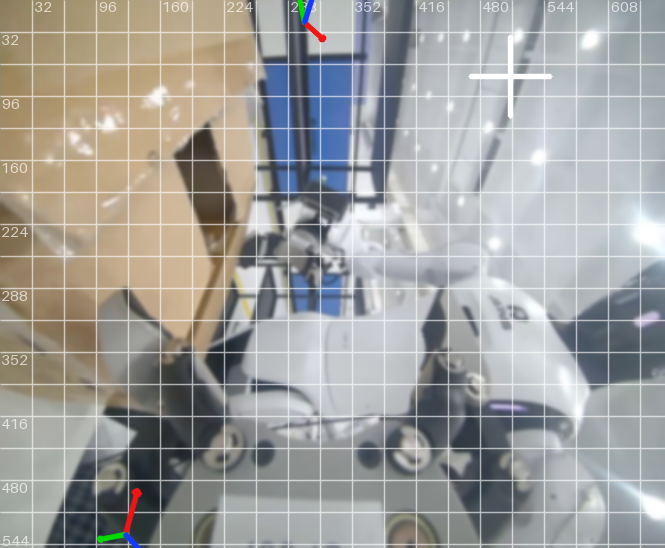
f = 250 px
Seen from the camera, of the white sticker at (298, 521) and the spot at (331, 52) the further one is the spot at (331, 52).
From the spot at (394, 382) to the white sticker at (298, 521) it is 457 mm.
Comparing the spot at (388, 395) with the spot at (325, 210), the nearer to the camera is the spot at (325, 210).
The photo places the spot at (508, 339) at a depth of 376 mm.
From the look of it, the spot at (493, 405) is 359 mm from the camera.
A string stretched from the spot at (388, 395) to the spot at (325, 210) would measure 352 mm.
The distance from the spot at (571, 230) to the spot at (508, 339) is 4335 mm.
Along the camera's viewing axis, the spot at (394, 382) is 453 mm out.
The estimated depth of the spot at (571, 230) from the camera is 3198 mm.
